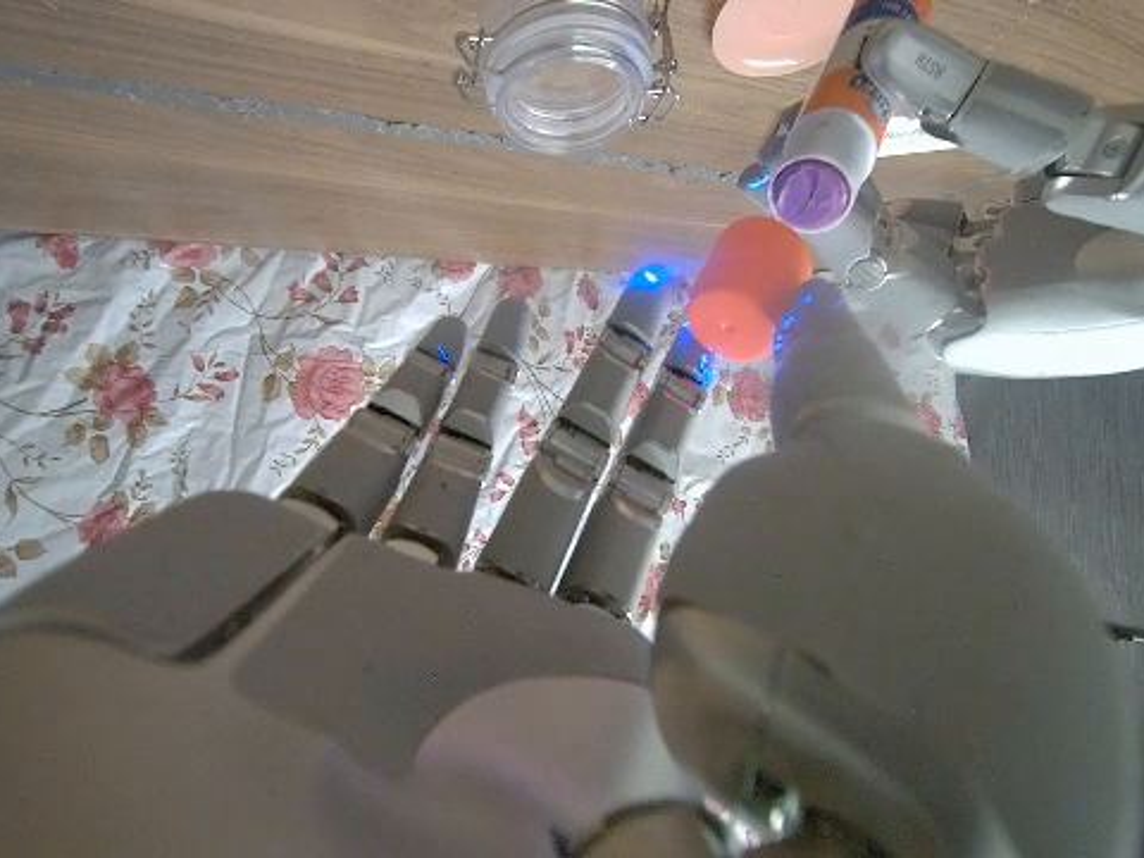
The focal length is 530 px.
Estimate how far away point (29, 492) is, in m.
0.517
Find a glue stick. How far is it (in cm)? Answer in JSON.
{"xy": [840, 129], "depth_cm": 15.5}
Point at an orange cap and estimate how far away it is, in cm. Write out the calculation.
Location: (742, 287)
Opposite edges: (713, 348), (783, 224)
Size in the image = √((783 - 713)² + (348 - 224)²) = 142 px
Actual size ≈ 3.3 cm
Distance from the camera = focal length × actual size / size in the image = 530 × 3.3 / 142 = 12.3 cm
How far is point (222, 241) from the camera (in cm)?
56.1
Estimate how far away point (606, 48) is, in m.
0.215
